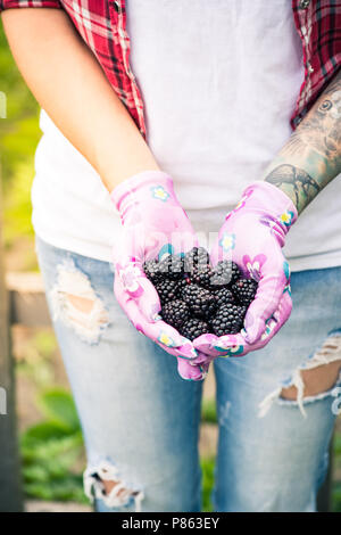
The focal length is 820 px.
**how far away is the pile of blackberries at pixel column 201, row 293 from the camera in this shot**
Somewhere near 70.0 cm.

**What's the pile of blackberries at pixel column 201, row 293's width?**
That'd be about 9.6 cm.

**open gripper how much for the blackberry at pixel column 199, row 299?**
I'd put it at 2.3 cm.

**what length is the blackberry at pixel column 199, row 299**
close to 3.2 cm

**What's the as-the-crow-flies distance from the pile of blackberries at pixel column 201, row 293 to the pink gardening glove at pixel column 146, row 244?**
About 6.4 cm apart.

